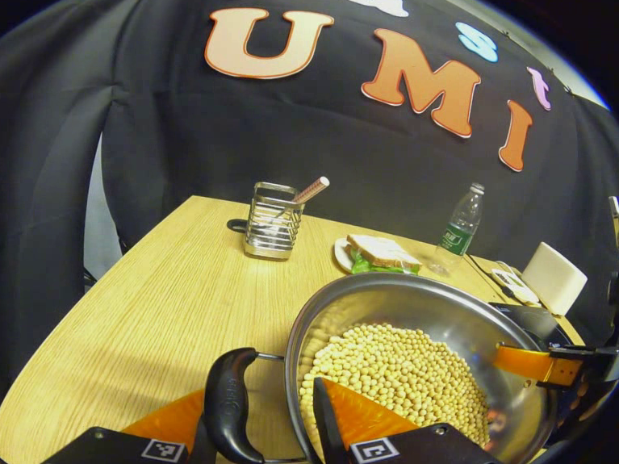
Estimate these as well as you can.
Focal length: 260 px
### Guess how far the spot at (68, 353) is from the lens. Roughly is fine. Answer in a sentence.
Relative to the camera, the spot at (68, 353) sits at a depth of 0.11 meters.

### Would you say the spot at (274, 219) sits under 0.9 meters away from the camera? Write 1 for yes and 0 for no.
1

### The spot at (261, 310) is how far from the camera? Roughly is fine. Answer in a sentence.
The photo places the spot at (261, 310) at a depth of 0.26 meters.

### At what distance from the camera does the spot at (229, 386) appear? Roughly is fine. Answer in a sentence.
The camera is separated from the spot at (229, 386) by 0.09 meters.

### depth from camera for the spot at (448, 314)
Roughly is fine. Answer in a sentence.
The camera depth at the spot at (448, 314) is 0.22 meters.

